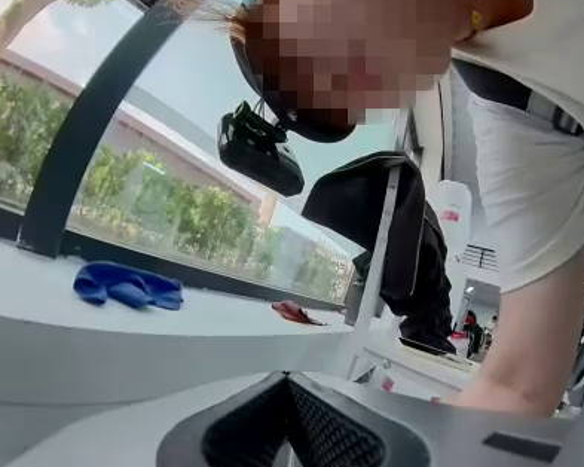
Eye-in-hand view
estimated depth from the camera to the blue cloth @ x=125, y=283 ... 29 centimetres
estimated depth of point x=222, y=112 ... 64 centimetres
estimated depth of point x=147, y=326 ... 22 centimetres
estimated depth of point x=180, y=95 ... 53 centimetres
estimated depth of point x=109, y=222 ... 45 centimetres
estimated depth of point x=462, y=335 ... 185 centimetres
